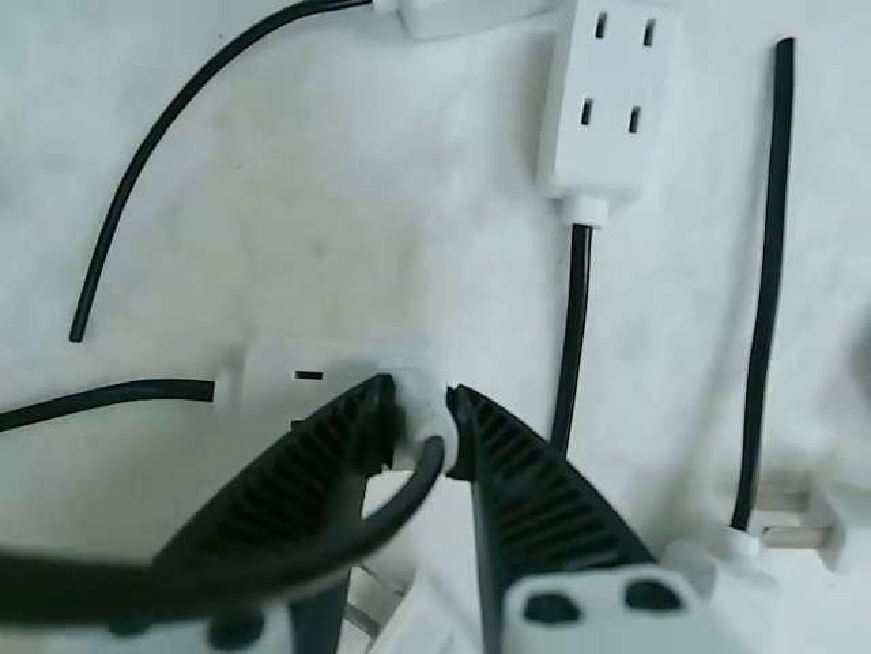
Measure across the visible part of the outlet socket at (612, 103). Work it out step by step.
True size ≈ 2.8 cm
Opposite edges: (548, 93), (662, 111)
Apparent size = sqrt((662 - 548)^2 + (111 - 93)^2) = 115 px
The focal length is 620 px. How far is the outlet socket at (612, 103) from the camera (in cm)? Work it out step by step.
Distance from the camera = focal length * true size / apparent size = 620 * 2.8 / 115 = 15.1 cm
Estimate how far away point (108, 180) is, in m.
0.178
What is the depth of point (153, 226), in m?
0.175
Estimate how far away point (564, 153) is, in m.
0.150
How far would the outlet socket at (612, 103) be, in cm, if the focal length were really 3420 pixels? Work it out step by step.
Distance from the camera = focal length * true size / apparent size = 3420 * 2.8 / 115 = 83.3 cm
